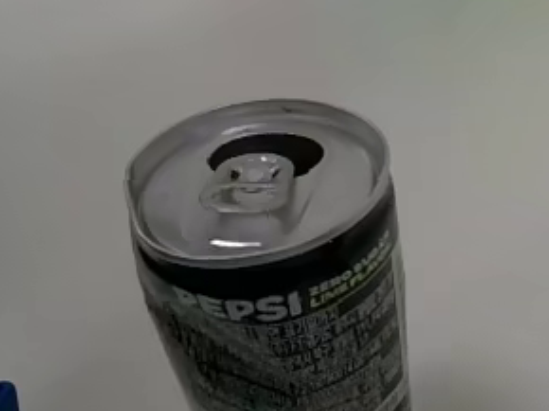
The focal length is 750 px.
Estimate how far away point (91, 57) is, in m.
0.447
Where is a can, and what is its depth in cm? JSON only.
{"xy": [275, 269], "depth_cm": 12.5}
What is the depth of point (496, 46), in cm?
39.4
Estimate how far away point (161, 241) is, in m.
0.132
